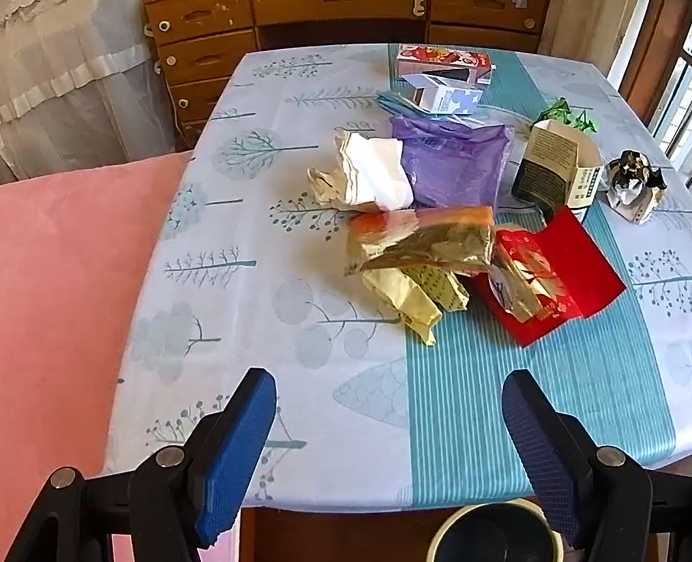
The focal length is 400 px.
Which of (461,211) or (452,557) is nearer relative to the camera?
(461,211)

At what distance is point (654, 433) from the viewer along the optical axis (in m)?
0.25

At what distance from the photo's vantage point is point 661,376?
0.893 feet

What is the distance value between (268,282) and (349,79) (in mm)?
365

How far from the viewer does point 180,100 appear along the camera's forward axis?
122.0 centimetres

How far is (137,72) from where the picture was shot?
3.604 feet

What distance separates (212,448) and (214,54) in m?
1.30

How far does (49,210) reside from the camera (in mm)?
646

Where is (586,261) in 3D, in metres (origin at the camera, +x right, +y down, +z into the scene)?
(0.191, -0.015, 0.281)

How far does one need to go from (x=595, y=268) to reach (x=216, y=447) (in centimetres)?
30.0

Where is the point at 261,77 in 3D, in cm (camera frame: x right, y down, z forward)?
(-14.2, -32.2, 57.5)

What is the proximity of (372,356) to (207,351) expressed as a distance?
0.454 ft

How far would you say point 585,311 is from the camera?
0.27m

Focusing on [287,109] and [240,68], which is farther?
[240,68]

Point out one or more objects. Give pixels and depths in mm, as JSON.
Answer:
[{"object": "wooden dresser", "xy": [344, 6], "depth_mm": 936}, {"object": "dark carton", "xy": [553, 163], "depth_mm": 338}, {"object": "red packet", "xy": [572, 274], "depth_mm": 287}, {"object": "purple bag", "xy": [455, 163], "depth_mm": 366}, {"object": "bin", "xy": [494, 561], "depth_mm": 713}, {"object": "crumpled wrapper", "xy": [634, 182], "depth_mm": 347}]

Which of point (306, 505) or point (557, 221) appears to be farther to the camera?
point (557, 221)

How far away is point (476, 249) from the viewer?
27.4 cm

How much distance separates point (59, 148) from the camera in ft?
3.91
